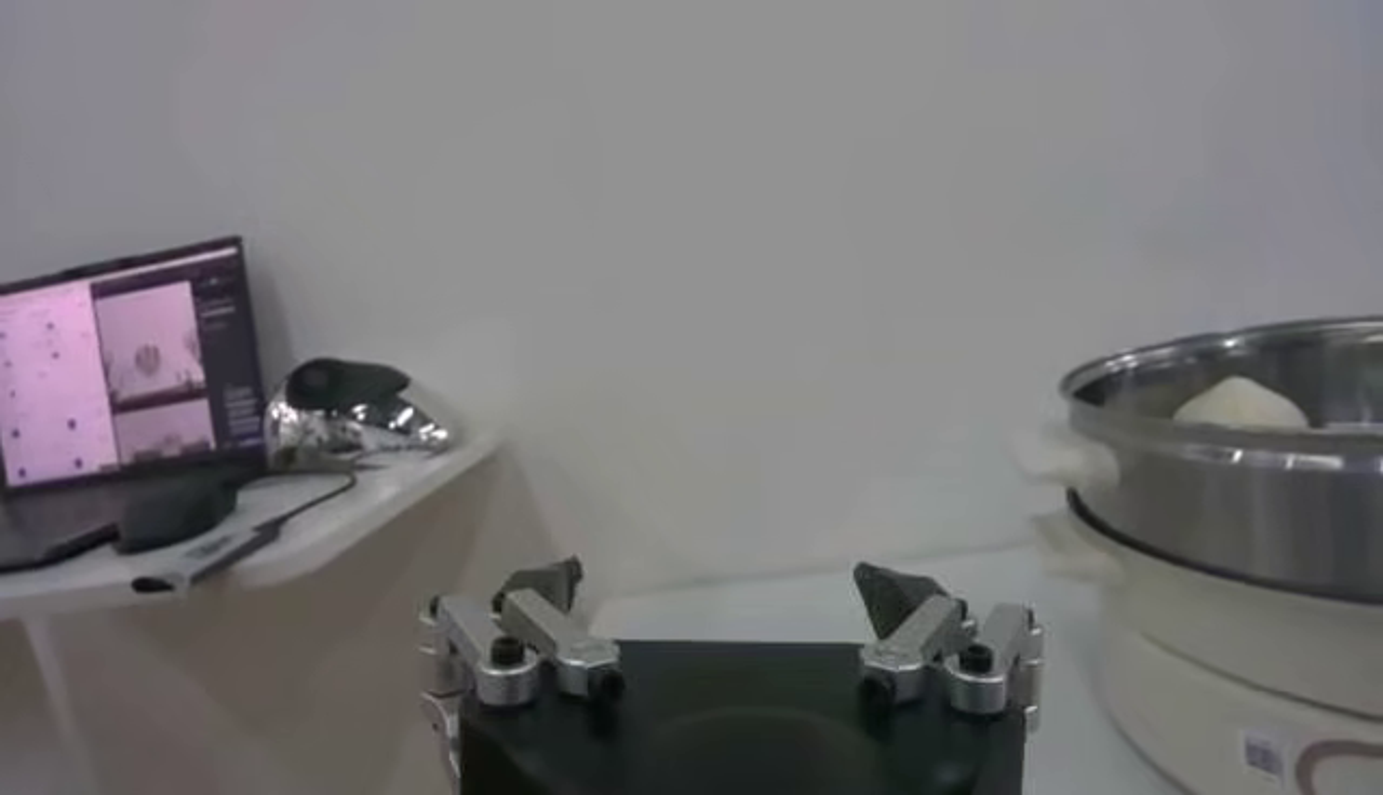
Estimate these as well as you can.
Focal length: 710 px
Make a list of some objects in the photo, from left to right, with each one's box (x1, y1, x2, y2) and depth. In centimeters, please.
laptop: [0, 238, 264, 572]; 78.6 cm
black computer mouse: [115, 473, 240, 555]; 55.4 cm
white electric steamer pot: [1018, 318, 1383, 795]; 32.1 cm
white steamed bun: [1173, 376, 1310, 430]; 45.1 cm

